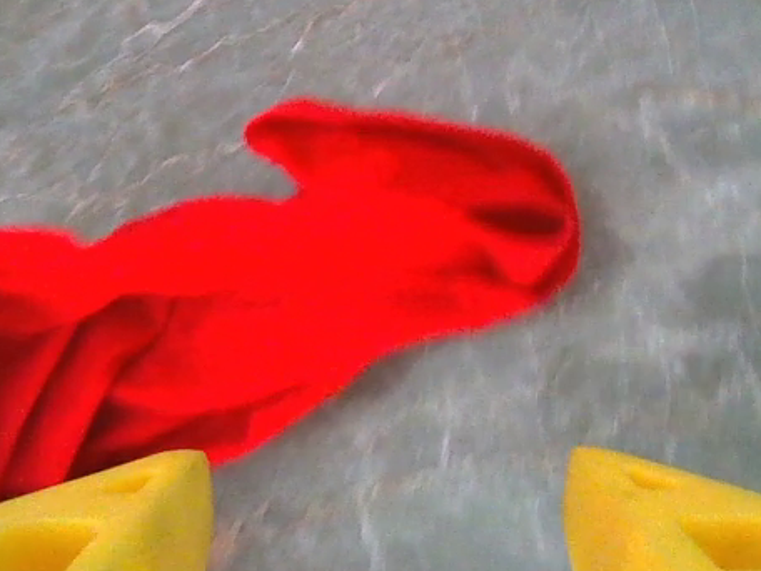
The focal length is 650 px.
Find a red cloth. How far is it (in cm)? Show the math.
Pixel: (64, 356)
Edges: (142, 220), (241, 453)
Size in pixels = √((241 - 142)² + (453 - 220)²) = 253 px
Physical size ≈ 7.8 cm
Distance from the camera = focal length · physical size / size in pixels = 650 · 7.8 / 253 = 20.0 cm
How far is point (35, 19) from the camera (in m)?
0.302
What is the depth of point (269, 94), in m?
0.232
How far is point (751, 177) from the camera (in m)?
0.159
